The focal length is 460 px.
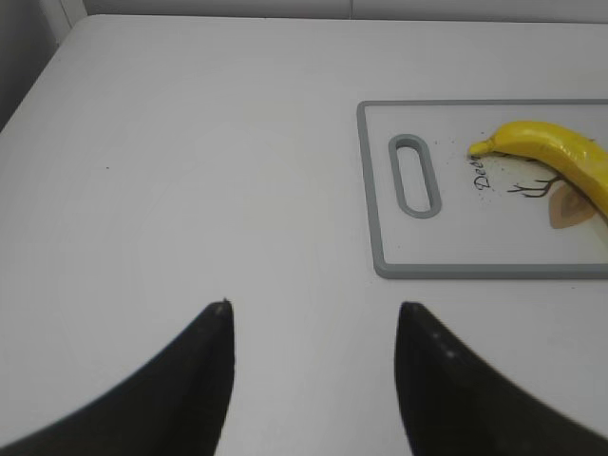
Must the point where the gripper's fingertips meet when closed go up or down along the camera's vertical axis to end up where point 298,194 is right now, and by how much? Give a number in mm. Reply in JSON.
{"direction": "up", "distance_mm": 52}

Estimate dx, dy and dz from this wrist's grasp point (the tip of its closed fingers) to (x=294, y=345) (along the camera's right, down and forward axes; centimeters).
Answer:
(-1.2, 6.6, 23.2)

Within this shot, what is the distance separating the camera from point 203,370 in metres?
0.091

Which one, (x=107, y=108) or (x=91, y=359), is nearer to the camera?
(x=91, y=359)

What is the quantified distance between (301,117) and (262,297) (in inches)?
8.89

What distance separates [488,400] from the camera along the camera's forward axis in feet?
0.247

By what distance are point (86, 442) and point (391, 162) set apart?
0.426 meters

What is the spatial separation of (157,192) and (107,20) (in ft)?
1.120

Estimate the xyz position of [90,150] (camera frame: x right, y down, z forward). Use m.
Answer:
(-0.224, -0.066, 0.486)

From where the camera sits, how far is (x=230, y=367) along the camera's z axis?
0.374 feet

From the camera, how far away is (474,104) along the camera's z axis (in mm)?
521

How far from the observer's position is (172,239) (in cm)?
41.4

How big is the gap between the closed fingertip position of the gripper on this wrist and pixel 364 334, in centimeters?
24.8

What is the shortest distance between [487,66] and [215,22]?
1.187 ft

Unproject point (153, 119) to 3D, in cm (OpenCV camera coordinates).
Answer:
(-16.9, -10.5, 51.6)

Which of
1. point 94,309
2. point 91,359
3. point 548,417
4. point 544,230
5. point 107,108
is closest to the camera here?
point 548,417

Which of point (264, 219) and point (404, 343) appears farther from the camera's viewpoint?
point (264, 219)

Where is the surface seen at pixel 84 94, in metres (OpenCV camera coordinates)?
(-0.258, -0.139, 0.544)

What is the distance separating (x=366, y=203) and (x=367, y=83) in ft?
0.612

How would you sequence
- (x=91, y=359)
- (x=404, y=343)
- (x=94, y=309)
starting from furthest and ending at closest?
(x=94, y=309), (x=91, y=359), (x=404, y=343)

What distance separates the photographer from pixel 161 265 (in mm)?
397

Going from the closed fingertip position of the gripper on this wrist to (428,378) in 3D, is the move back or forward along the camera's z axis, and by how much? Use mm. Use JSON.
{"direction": "back", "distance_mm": 27}

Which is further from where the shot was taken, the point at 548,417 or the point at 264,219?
the point at 264,219

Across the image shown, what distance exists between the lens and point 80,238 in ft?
1.362

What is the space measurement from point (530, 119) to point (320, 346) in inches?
13.44

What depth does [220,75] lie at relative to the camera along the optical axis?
566mm

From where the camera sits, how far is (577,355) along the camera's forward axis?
1.138ft
